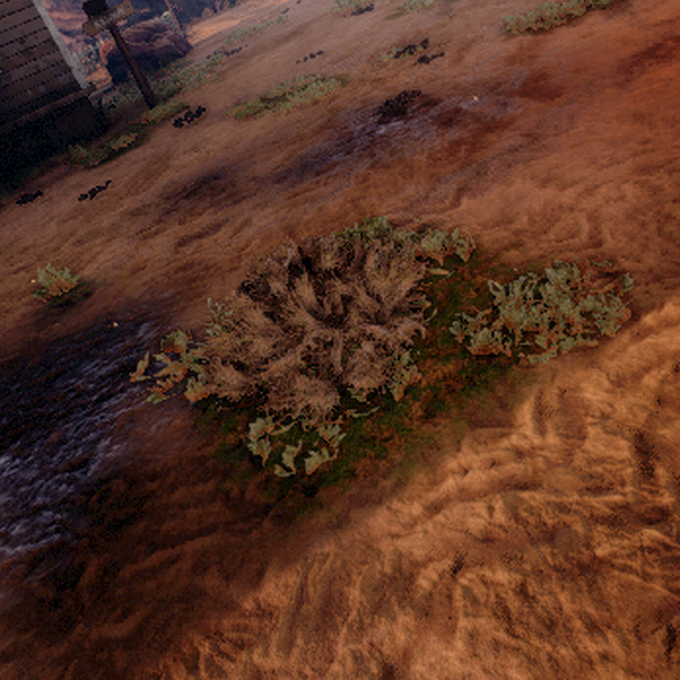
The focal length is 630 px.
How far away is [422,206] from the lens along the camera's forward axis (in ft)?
17.1

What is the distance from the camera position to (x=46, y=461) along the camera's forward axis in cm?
416

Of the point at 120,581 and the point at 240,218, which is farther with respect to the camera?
the point at 240,218

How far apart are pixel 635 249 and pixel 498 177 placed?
1.75 m

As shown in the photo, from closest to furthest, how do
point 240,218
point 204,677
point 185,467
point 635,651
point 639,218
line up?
point 635,651 → point 204,677 → point 185,467 → point 639,218 → point 240,218

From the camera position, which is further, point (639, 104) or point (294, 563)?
point (639, 104)

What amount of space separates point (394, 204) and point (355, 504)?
10.5ft

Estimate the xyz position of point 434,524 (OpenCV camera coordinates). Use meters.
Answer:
(0.40, 0.77, 2.72)

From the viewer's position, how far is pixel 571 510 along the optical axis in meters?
2.56

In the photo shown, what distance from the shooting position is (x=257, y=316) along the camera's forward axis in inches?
145

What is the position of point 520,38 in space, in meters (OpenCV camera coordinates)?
(2.48, -4.16, 8.17)

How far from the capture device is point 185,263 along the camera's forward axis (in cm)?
598

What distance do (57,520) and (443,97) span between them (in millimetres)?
6170

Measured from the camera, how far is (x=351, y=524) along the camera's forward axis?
2869 millimetres

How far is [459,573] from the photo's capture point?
2534mm

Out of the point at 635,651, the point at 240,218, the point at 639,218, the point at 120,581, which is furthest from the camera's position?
the point at 240,218

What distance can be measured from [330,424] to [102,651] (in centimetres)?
141

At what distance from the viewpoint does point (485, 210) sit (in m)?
4.76

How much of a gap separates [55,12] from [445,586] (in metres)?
31.4

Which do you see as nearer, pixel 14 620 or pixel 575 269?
pixel 14 620

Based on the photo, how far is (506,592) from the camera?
239 cm

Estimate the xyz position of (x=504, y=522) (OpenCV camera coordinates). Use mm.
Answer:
(681, 735, 2624)

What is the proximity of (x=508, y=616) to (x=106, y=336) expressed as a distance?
4081mm
